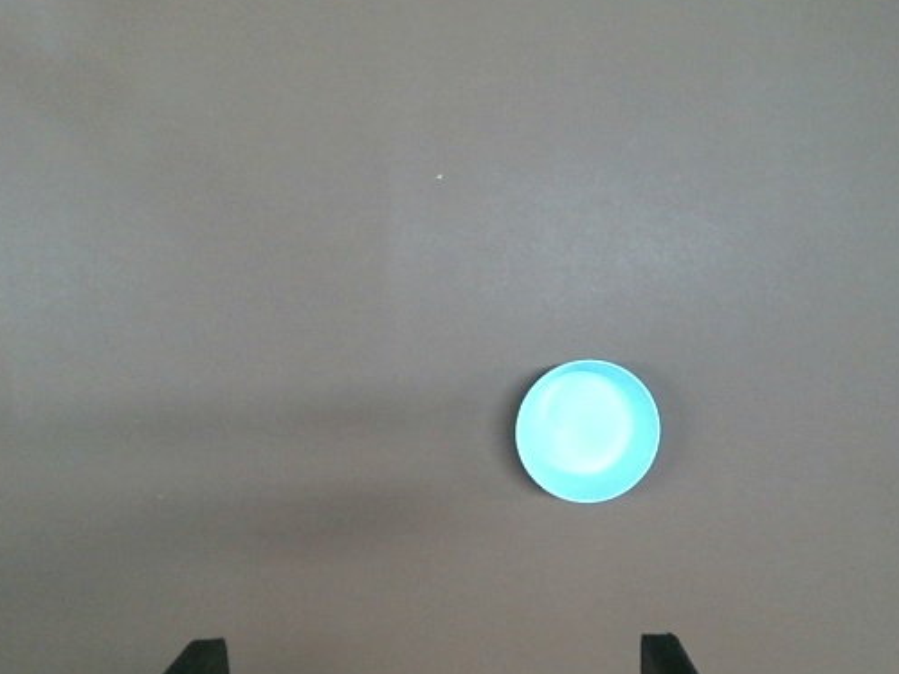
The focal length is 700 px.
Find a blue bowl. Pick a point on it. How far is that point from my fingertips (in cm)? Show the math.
Where the fingertips would meet: pixel (436, 647), depth ~ 16.4 cm
Blue bowl: pixel (586, 431), depth ~ 61.1 cm
Ahead = object depth - fingertip depth = 61.1 - 16.4 = 44.7 cm
Right of the fingertips ~ 10.2 cm
Down from the fingertips ~ -2.7 cm
Distance = sqrt(ahead**2 + right**2 + down**2) = sqrt(44.7**2 + 10.2**2 + (-2.7)**2) = 45.9 cm
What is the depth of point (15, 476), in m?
0.624
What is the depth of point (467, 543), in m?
0.631
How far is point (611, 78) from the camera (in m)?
0.585
